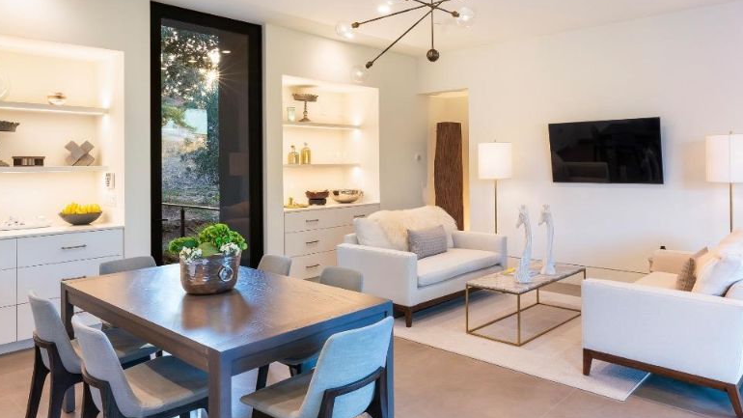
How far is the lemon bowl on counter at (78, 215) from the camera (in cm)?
438.3
